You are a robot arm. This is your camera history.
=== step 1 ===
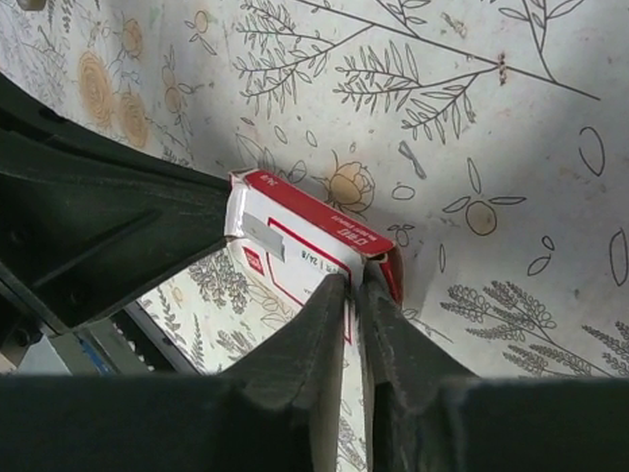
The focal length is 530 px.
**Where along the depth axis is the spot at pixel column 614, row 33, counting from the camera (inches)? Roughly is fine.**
4 inches or so.

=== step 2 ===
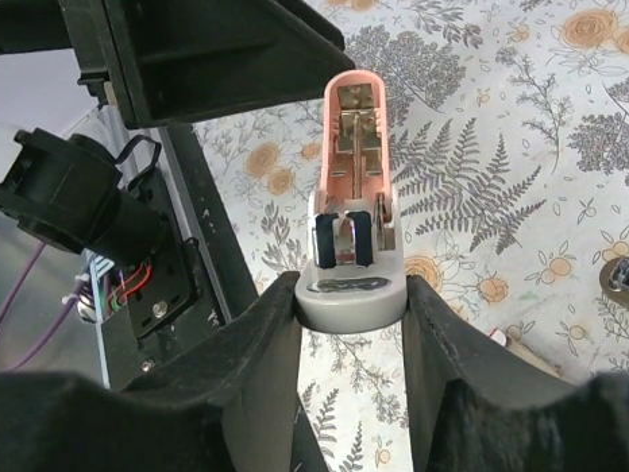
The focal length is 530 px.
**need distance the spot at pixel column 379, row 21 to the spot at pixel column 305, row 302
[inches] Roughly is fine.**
Estimated: 18 inches.

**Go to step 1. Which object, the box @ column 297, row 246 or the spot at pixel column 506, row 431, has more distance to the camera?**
My answer is the box @ column 297, row 246.

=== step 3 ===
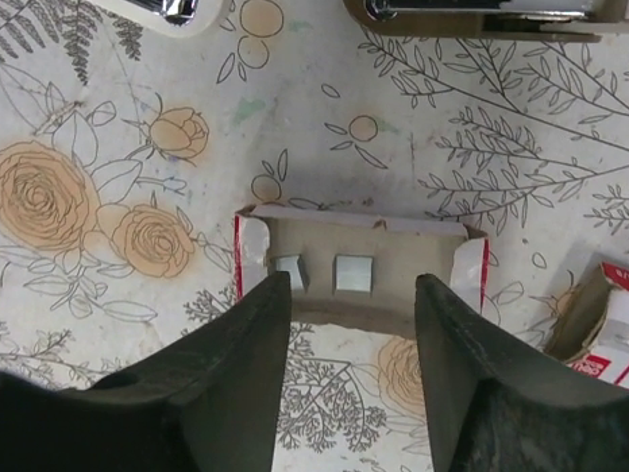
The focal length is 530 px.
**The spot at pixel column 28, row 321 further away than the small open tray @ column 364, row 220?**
Yes.

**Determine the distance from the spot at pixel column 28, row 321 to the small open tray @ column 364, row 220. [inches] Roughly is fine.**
I get 5 inches.

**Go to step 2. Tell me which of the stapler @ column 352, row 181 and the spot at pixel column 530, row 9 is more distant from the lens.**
Probably the spot at pixel column 530, row 9.

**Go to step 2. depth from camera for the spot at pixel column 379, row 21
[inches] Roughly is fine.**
The camera is 20 inches from the spot at pixel column 379, row 21.

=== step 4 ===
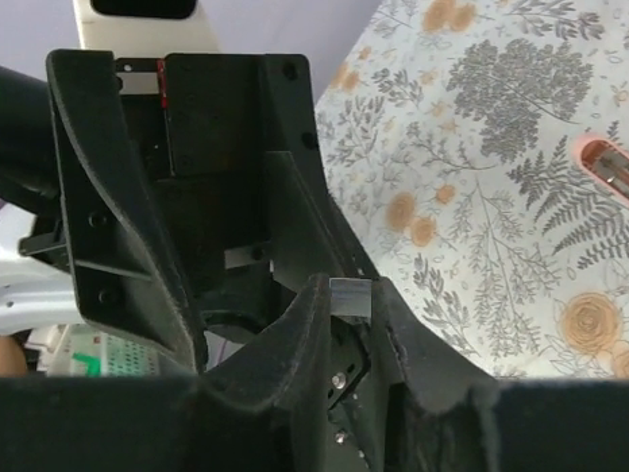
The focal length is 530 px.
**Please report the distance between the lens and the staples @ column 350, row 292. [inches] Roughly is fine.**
That's 6 inches.

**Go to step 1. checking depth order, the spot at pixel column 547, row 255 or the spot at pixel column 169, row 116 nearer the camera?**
That would be the spot at pixel column 547, row 255.

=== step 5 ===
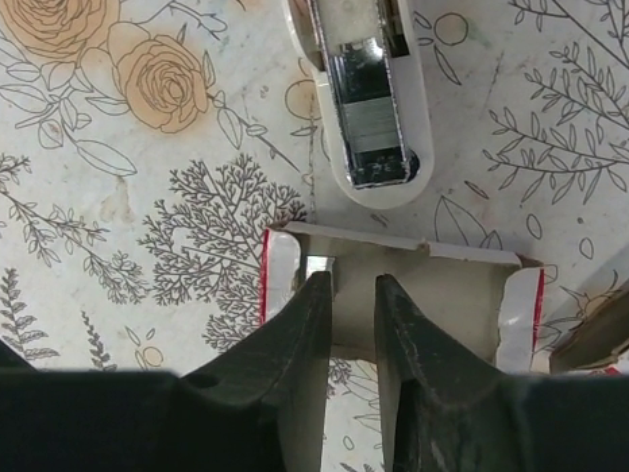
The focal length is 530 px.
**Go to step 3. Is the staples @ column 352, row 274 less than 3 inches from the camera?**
No.

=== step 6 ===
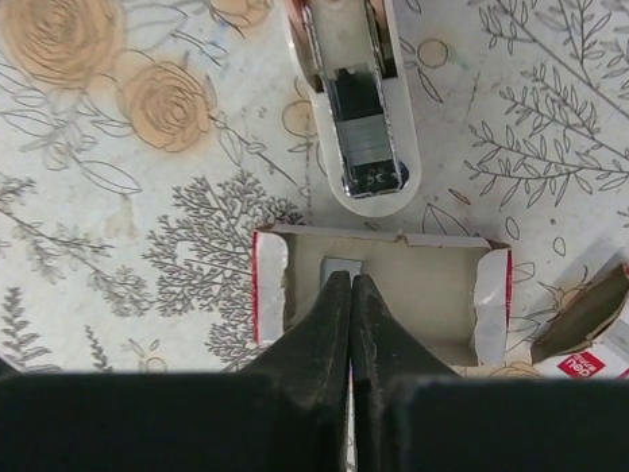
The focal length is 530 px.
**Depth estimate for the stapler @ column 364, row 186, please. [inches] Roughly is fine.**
Approximately 6 inches.

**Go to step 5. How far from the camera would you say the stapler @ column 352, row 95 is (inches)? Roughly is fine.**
It's 5 inches away.

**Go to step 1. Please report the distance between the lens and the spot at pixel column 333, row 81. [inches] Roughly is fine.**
6 inches.

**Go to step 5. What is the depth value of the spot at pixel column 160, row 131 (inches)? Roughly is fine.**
6 inches, roughly.

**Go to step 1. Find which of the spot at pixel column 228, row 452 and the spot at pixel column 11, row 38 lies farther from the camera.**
I think the spot at pixel column 11, row 38.

